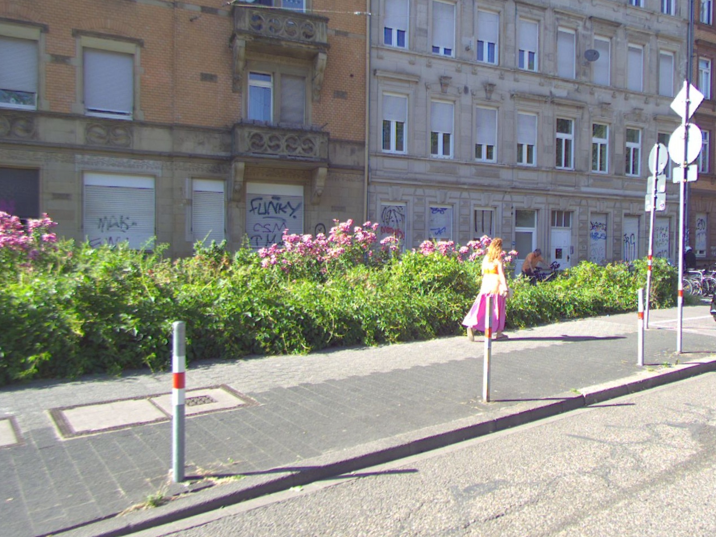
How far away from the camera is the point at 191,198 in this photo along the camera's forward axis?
674 inches

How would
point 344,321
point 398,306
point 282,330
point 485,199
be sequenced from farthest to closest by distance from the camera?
point 485,199 → point 398,306 → point 344,321 → point 282,330

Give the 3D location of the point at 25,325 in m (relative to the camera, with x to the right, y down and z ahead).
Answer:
(-3.62, 0.59, 6.56)

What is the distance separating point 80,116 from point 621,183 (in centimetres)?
1961

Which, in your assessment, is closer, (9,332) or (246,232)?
(9,332)

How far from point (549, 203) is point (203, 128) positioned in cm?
1285

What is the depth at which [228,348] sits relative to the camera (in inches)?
298

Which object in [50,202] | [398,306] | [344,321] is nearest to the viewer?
[344,321]

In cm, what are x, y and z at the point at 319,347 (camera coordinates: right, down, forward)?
(-53, 109, 822)

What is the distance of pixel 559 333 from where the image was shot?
9806 millimetres

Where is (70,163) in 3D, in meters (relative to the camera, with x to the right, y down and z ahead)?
(-7.81, -2.77, 16.19)

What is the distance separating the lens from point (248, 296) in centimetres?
824

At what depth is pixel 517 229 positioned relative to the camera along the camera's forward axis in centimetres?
2128

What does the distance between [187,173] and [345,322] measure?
10151mm

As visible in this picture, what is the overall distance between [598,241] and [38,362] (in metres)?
21.0

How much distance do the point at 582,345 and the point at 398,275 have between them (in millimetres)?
3570

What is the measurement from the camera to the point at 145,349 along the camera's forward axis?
704cm

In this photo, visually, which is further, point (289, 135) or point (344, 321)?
point (289, 135)

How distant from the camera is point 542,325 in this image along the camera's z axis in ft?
35.1

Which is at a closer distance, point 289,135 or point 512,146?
point 289,135

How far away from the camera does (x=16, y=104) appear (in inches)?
627

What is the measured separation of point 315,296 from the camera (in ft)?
30.7

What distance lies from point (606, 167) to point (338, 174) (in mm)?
11855
